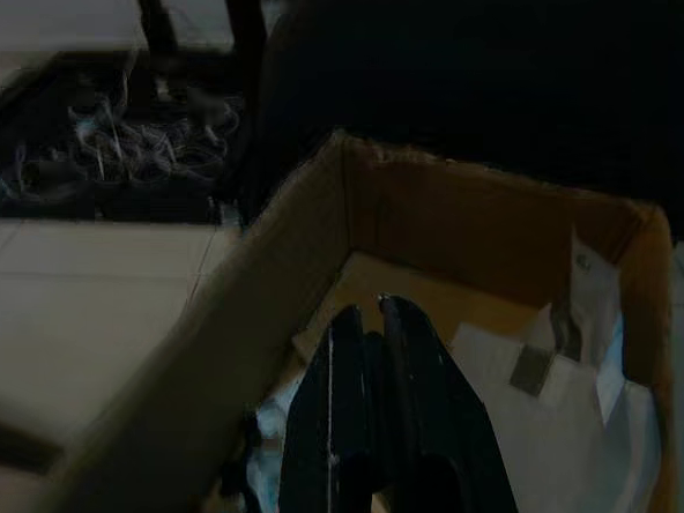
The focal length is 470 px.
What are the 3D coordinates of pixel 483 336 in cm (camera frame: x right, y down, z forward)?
(12.7, 7.2, 42.2)

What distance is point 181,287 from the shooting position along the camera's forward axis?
1099mm

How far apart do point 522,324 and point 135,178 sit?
3.876ft

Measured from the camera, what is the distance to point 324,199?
0.486m

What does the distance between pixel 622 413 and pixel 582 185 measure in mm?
228

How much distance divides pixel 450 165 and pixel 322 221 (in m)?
0.142

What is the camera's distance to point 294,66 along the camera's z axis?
0.474 meters

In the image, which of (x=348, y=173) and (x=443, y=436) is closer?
(x=443, y=436)

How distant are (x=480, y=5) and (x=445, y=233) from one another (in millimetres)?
221

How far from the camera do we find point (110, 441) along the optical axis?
28.5cm

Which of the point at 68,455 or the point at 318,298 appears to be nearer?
the point at 68,455

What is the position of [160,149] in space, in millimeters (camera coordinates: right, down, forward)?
(-552, -323, 1403)

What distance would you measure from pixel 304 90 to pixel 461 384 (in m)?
0.451

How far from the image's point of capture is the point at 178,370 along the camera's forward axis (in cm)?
33.0

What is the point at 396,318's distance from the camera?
0.295 feet

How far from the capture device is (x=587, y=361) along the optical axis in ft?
1.089

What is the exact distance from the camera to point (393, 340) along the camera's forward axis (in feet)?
0.280

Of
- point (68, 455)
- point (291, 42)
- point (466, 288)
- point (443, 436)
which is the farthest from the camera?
point (466, 288)

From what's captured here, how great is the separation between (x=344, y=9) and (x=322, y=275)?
0.904 ft

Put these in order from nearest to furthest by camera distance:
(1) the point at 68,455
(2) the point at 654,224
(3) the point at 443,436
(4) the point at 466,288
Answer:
(3) the point at 443,436 → (1) the point at 68,455 → (2) the point at 654,224 → (4) the point at 466,288

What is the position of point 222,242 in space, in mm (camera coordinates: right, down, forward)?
(-306, -36, 1189)

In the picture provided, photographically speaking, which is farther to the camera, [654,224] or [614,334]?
[654,224]

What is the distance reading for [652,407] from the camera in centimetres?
27.0
